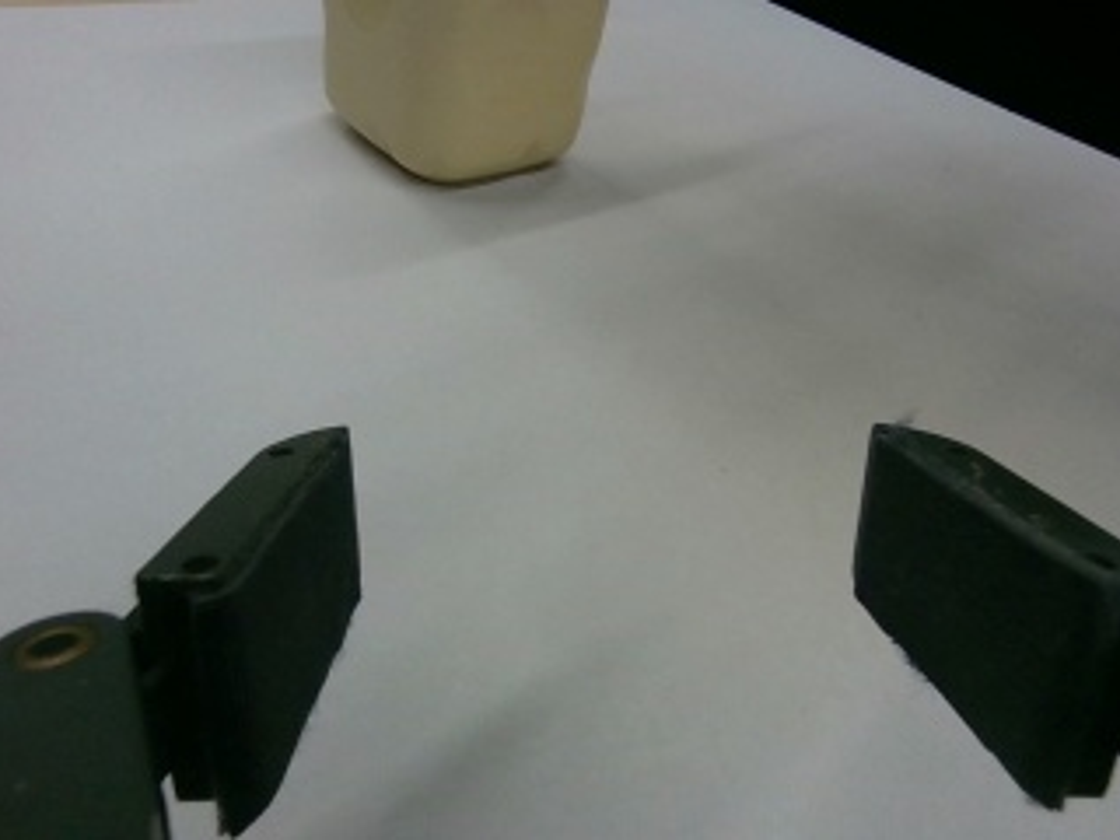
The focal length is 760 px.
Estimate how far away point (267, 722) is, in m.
0.071
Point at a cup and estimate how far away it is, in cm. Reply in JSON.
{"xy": [463, 82], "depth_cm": 24.9}
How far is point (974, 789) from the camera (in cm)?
15.0
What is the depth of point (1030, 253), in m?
0.348
